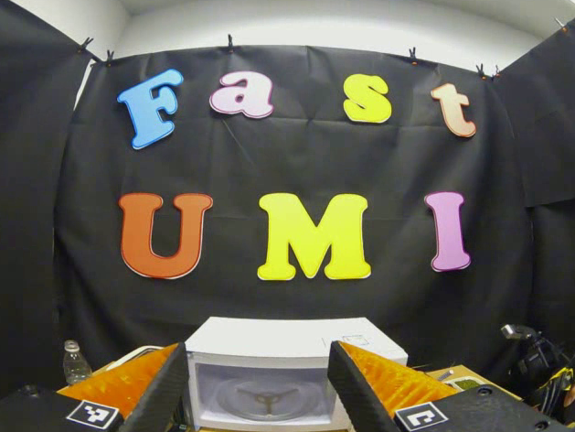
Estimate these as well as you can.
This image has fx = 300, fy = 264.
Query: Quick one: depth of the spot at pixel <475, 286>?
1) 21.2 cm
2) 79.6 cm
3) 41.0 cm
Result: 2
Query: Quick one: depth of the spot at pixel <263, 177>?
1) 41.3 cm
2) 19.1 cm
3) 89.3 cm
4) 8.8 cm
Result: 3
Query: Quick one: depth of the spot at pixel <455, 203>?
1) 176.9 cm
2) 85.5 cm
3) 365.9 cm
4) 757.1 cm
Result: 2
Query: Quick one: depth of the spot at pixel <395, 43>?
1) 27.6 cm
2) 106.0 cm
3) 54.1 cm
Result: 2
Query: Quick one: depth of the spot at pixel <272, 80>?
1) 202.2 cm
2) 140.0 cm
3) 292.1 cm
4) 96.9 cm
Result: 4
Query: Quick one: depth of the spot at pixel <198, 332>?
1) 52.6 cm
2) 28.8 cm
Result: 1
